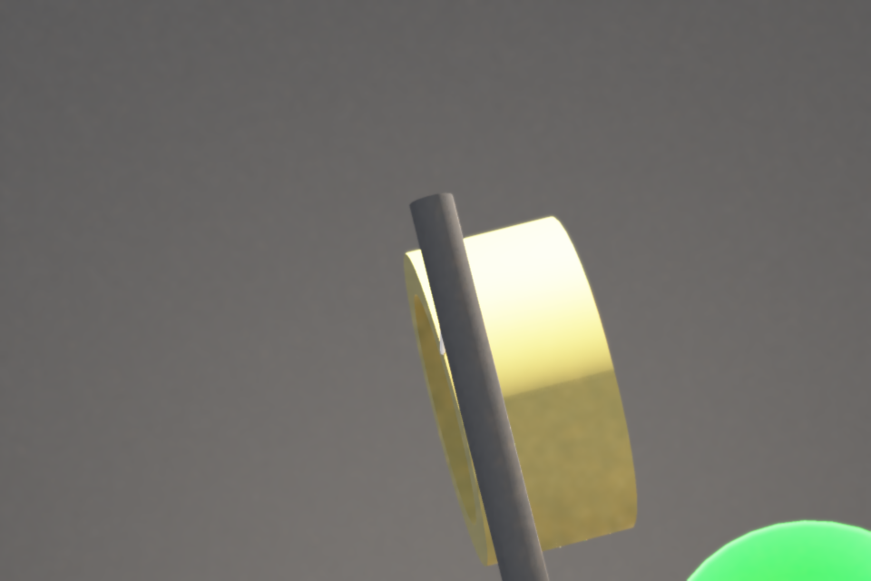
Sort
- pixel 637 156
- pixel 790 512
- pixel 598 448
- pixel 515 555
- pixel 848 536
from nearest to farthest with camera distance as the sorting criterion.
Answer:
1. pixel 515 555
2. pixel 598 448
3. pixel 848 536
4. pixel 790 512
5. pixel 637 156

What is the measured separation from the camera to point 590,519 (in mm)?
706

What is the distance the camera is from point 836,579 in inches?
41.08

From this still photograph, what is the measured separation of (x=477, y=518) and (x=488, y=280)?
75mm

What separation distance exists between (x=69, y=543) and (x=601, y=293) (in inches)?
17.55

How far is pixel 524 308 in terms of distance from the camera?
2.264 ft

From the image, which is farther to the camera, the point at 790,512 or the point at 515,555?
the point at 790,512

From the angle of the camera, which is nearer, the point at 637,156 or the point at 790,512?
the point at 790,512

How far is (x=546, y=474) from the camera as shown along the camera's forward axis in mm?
688

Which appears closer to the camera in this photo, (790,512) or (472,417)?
(472,417)

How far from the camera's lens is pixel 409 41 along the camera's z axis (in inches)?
73.30

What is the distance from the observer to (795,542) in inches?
41.02

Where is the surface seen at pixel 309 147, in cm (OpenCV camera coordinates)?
(-10.0, -11.4, 182.5)

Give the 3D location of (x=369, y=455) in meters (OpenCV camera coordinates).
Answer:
(-0.049, 0.123, 1.721)

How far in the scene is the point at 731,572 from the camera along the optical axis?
1038mm

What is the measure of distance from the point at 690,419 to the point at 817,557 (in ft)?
2.249

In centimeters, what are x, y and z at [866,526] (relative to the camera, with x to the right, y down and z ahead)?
(31.8, 17.4, 169.2)

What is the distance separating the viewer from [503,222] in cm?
179.6

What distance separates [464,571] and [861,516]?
29.6 cm

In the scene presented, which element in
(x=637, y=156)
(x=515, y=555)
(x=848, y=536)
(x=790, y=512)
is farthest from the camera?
(x=637, y=156)

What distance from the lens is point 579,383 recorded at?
0.684 m

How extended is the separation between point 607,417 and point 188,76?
1212 mm

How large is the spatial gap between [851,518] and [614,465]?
40.97 inches
